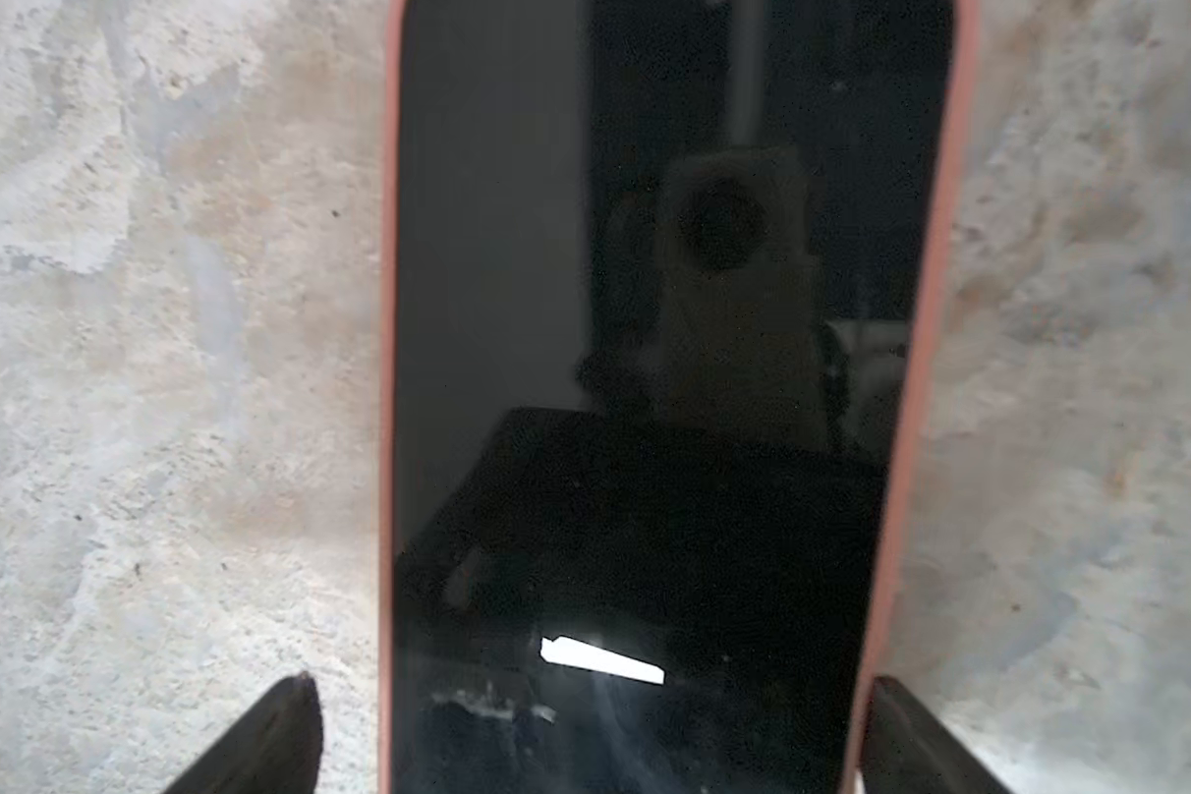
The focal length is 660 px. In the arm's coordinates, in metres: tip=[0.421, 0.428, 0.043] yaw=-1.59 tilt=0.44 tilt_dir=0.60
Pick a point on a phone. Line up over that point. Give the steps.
Phone: at (644, 316)
Where the gripper would land: (574, 694)
Offset right in the image ≈ 0.011 m
Offset up in the image ≈ 0.053 m
Image right, in the arm's axes = (cos(yaw), sin(yaw)) = (cos(-1.59), sin(-1.59)) = (-0.019, -1.000)
Image up, in the arm's axes = (-sin(yaw), cos(yaw)) = (1.000, -0.019)
Move = offset right · image right + offset up · image up = 0.011 · (-0.019, -1.000) + 0.053 · (1.000, -0.019) = (0.053, -0.012) m
Goal = tip + move = (0.421, 0.428) + (0.053, -0.012) = (0.474, 0.416) m
Length of the move = √(0.053² + (-0.012)²) = 0.054 m
Lined up before moving (within 0.02 m)? 0.054 ≥ 0.02, so no
